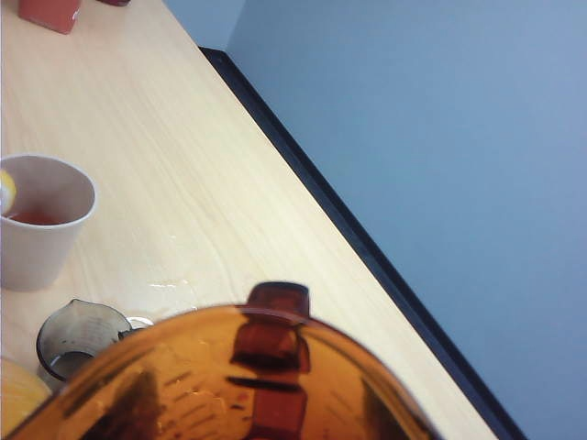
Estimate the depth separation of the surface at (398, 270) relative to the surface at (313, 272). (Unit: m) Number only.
1.30
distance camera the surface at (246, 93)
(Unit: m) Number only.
2.41
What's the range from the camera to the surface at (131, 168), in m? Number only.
0.49
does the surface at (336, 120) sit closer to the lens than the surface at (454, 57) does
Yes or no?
No
